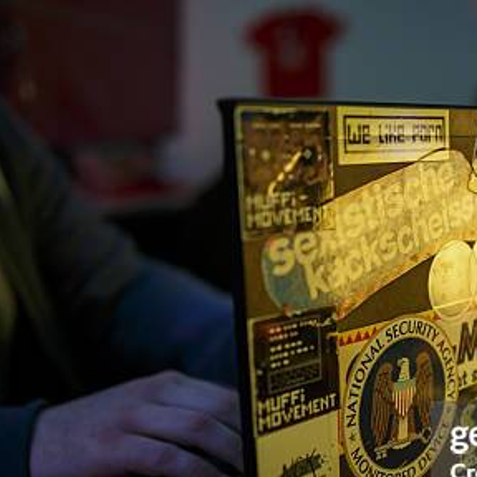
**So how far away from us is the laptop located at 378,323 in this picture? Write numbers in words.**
Five hundred forty-five millimetres

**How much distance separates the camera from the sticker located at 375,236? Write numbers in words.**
Five hundred thirty-four millimetres

